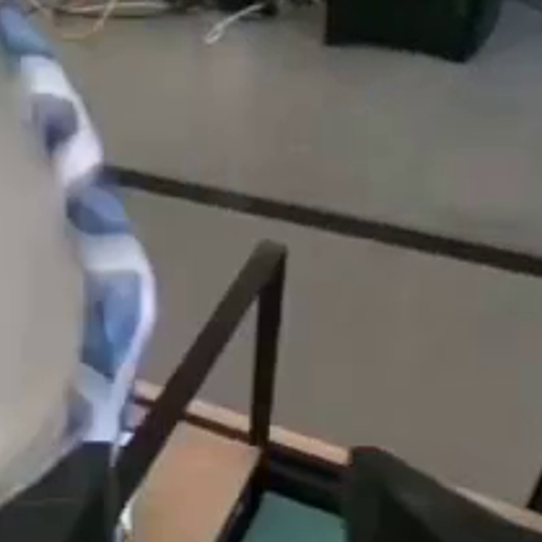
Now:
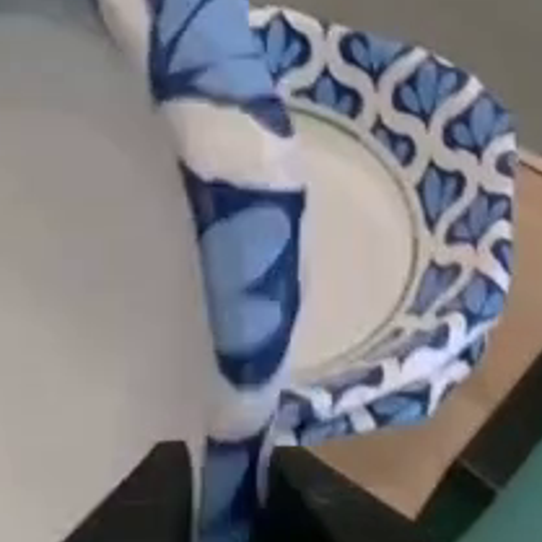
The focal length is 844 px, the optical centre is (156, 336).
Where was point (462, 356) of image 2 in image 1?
out of view
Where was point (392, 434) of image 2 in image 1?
out of view
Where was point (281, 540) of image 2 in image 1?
on the gripper
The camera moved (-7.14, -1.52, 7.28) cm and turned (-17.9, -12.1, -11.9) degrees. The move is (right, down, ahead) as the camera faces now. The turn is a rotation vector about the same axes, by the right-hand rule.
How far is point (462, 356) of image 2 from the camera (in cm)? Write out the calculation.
Match in image 1: out of view, so can't triangulate
Depth ≈ 27.0 cm
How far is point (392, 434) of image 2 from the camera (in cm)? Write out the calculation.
Match in image 1: out of view, so can't triangulate
Depth ≈ 31.6 cm
